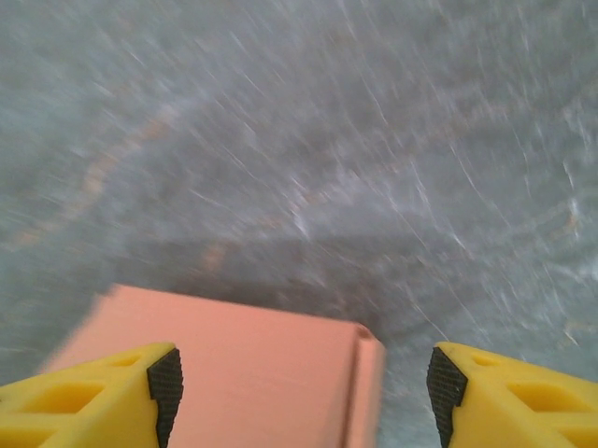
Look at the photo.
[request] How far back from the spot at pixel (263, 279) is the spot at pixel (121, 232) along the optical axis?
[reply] Around 34 mm.
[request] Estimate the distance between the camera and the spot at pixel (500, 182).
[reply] Around 183 mm.
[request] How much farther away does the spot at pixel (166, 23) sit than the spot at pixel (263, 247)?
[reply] Around 35 mm.
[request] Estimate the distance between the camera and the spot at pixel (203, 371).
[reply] Around 160 mm.
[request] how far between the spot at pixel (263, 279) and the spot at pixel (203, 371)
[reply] Around 69 mm.
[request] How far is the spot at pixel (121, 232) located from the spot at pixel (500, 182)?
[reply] Around 237 mm.
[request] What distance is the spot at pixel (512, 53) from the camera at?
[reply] Around 186 mm.
